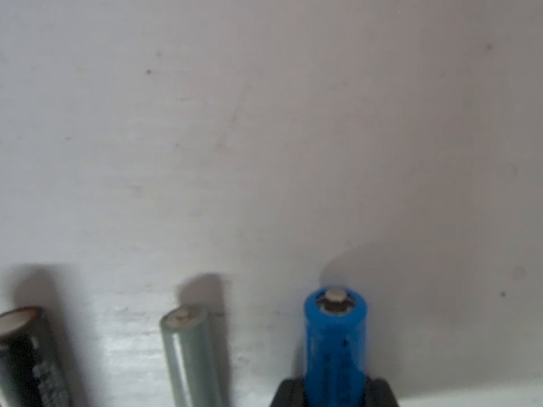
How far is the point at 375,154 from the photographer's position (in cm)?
8.0

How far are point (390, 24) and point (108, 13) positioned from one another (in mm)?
55

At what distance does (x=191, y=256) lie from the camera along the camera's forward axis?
9.1 cm

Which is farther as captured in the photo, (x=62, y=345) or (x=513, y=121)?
(x=62, y=345)

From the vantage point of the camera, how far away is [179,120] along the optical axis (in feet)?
0.270

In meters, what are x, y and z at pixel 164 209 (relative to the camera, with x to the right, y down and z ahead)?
(-0.023, 0.001, 0.088)

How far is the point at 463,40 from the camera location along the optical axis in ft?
0.233

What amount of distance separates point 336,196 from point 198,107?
0.034 m

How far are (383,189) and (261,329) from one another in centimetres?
4.3

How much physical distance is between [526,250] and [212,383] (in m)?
0.078

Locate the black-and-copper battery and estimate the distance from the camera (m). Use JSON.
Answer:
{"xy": [34, 404], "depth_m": 0.094}

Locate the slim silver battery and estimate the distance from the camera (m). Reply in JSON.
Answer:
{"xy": [195, 397], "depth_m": 0.093}

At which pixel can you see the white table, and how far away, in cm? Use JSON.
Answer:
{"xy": [432, 77], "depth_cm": 7.4}

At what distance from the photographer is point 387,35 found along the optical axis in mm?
73

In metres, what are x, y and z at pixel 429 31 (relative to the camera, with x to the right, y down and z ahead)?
(0.032, -0.032, 0.071)

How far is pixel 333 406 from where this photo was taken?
0.082m

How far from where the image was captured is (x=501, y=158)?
3.01 inches

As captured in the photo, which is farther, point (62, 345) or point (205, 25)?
point (62, 345)

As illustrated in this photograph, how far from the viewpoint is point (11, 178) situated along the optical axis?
0.090m
